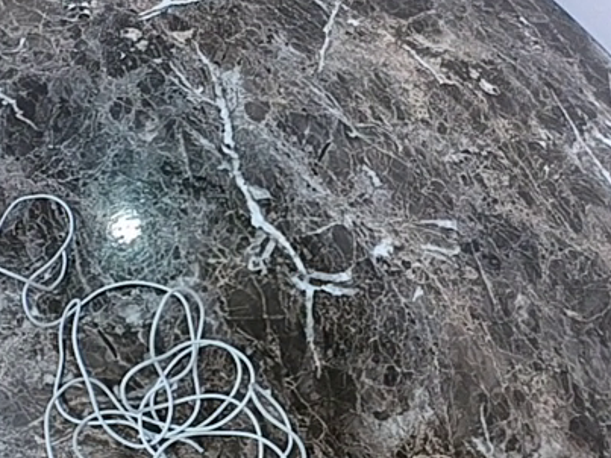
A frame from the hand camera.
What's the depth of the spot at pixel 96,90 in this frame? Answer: Looking through the camera, the spot at pixel 96,90 is about 31cm away.
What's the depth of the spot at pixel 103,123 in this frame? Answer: Looking through the camera, the spot at pixel 103,123 is about 29cm away.
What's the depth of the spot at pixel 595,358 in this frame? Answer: Looking through the camera, the spot at pixel 595,358 is about 27cm away.
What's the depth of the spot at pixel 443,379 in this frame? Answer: Looking through the camera, the spot at pixel 443,379 is about 26cm away.
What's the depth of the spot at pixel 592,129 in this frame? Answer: Looking through the camera, the spot at pixel 592,129 is about 36cm away.
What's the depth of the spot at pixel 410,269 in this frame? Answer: Looking through the camera, the spot at pixel 410,269 is about 28cm away.
